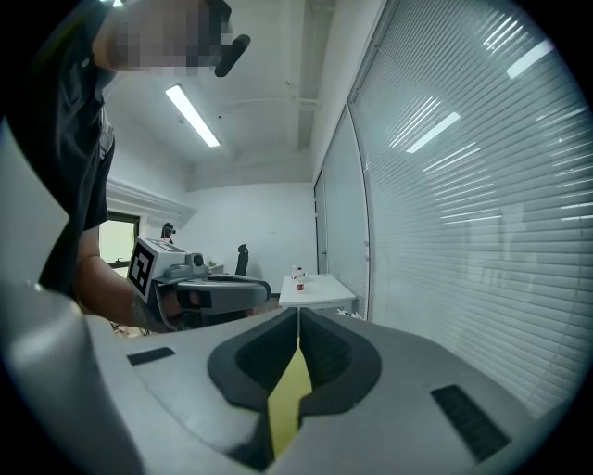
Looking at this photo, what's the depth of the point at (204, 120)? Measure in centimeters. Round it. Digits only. 132
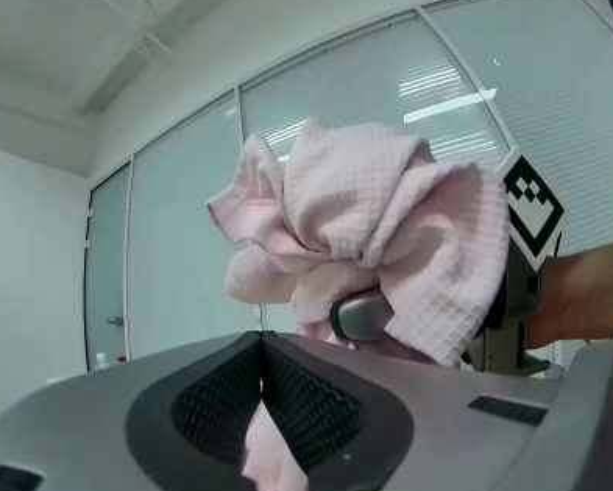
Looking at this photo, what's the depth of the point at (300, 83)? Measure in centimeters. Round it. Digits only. 104
